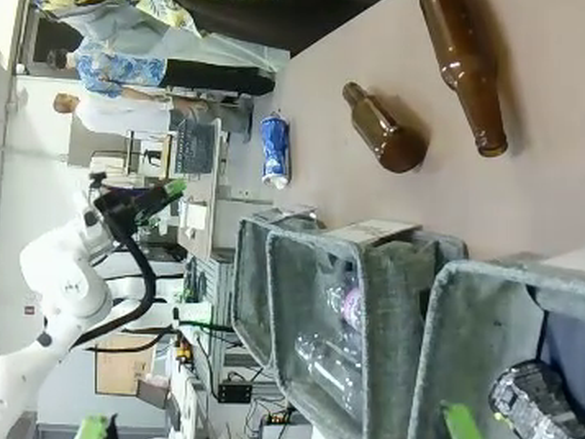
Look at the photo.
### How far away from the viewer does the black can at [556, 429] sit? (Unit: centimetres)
34.2 cm

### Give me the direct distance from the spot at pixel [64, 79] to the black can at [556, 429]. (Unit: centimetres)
583.1 cm

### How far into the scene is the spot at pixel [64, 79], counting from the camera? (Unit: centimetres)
542.4 cm

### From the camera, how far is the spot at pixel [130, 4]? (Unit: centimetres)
124.9 cm

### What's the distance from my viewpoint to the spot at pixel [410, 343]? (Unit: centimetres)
52.2 cm

